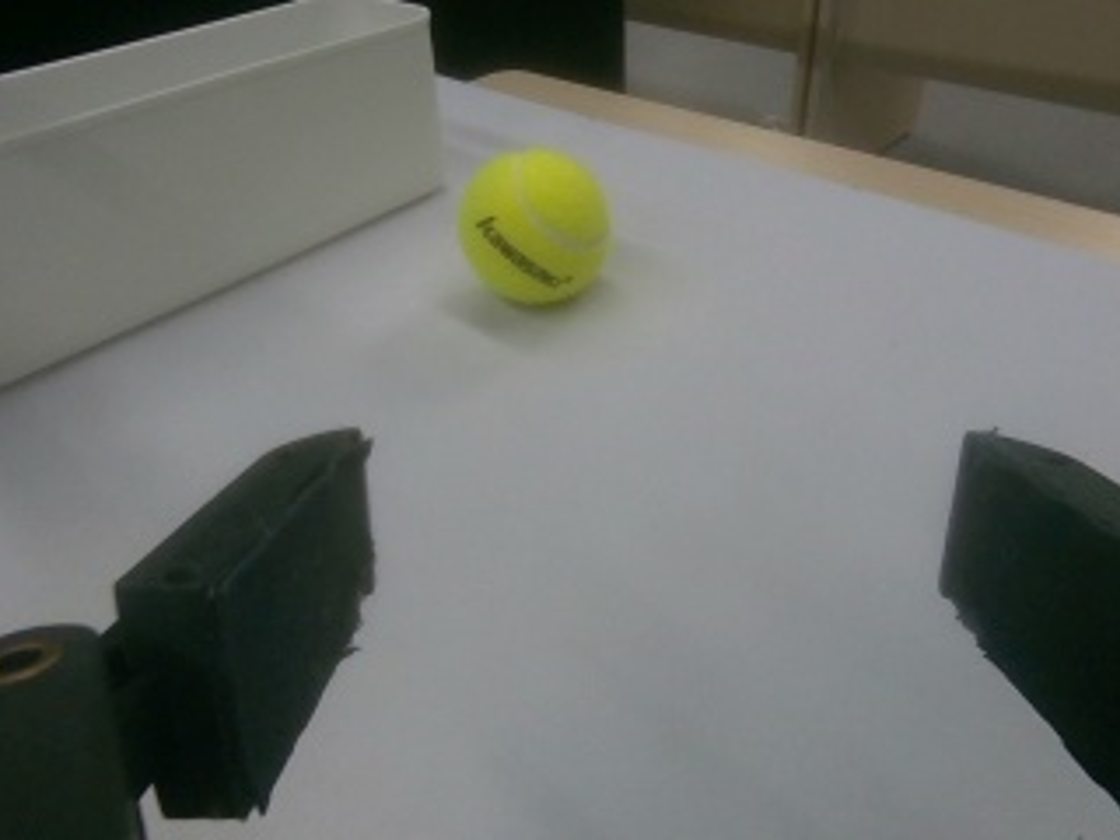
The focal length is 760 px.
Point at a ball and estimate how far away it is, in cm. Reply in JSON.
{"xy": [537, 225], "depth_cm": 31.0}
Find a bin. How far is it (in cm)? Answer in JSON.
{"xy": [148, 187], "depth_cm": 32.6}
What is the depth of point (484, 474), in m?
0.272
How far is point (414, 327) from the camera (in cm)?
34.3
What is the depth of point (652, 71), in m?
2.725
